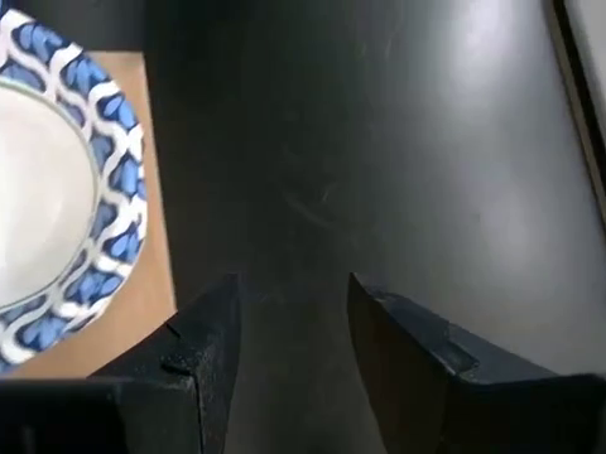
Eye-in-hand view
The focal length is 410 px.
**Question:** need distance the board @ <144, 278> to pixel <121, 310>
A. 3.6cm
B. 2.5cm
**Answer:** B. 2.5cm

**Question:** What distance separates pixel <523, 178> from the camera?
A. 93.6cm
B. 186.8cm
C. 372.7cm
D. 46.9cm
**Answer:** D. 46.9cm

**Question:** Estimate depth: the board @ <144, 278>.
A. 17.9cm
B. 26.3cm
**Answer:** B. 26.3cm

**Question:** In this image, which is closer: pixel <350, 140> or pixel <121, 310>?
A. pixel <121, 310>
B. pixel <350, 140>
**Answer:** A. pixel <121, 310>

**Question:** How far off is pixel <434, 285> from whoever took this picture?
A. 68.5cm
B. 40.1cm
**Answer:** B. 40.1cm

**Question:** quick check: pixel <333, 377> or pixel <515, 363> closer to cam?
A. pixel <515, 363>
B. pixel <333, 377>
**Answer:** A. pixel <515, 363>

